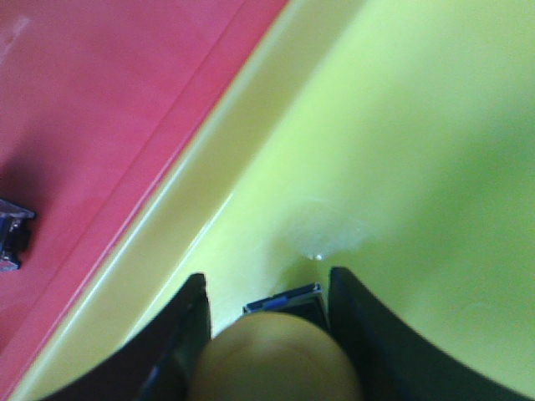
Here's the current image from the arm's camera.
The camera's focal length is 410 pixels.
Prompt: how far away is the yellow tray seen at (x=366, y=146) from the camera in this shot
Reply in plain English.
Response: 6.6 inches.

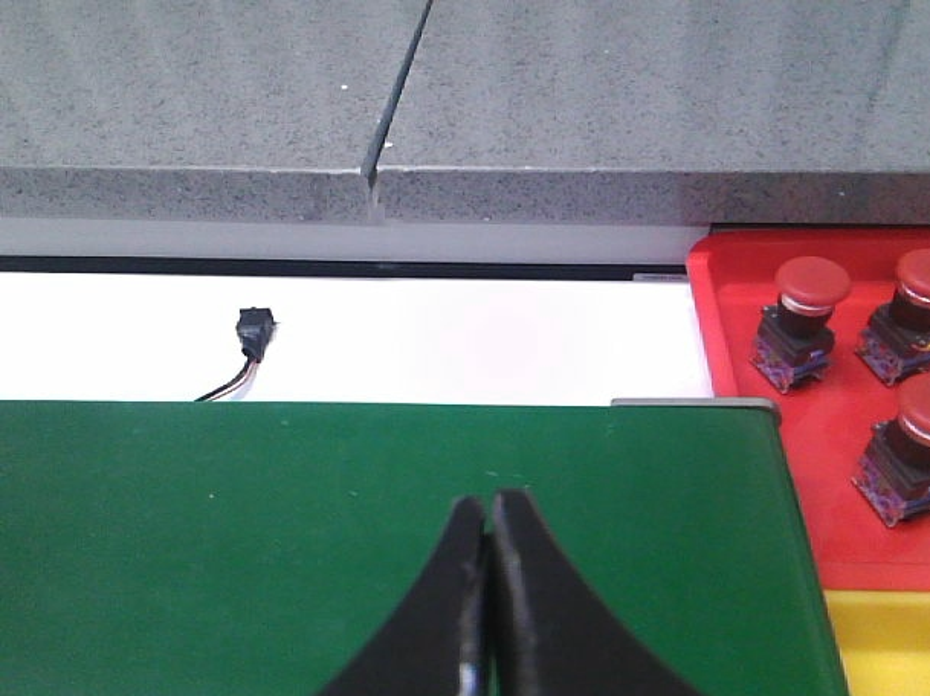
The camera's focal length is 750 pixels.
Prompt: how far away is the red tray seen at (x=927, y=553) from the camera in this shot
Reply in plain English.
Response: 14.6 inches.

